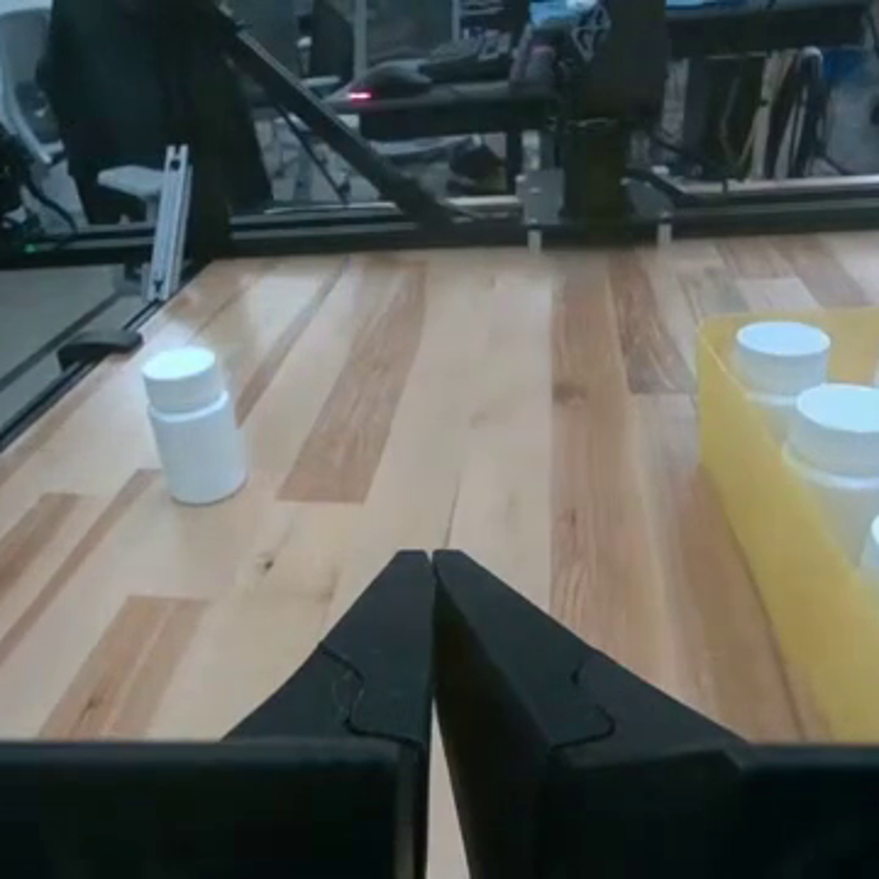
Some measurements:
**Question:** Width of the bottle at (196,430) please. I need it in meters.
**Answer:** Roughly 0.039m.

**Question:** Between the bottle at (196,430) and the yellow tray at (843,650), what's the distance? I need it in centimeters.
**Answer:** Roughly 27.4cm.

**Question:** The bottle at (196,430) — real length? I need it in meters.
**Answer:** Roughly 0.077m.

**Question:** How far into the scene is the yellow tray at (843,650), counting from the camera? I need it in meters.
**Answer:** Roughly 0.222m.

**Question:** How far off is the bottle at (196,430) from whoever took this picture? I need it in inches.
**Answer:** Roughly 14.9in.

